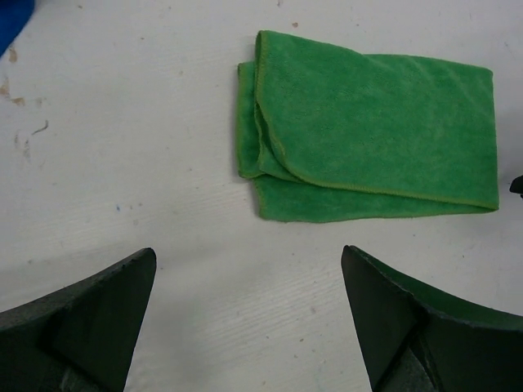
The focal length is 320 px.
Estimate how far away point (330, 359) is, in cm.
30.1
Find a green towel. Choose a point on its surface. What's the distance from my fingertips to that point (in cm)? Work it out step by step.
Where the fingertips would meet: pixel (249, 251), depth ≈ 14.8 cm
Green towel: pixel (349, 135), depth ≈ 31.7 cm
Forward = object depth - fingertip depth = 31.7 - 14.8 = 16.9 cm
Right of the fingertips ≈ 9.0 cm
Down from the fingertips ≈ -8.8 cm
Total distance = √(forward² + right² + down²) = √(16.9² + 9.0² + (-8.8)²) = 21.1 cm
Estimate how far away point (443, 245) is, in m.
0.341
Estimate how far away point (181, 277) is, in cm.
27.7
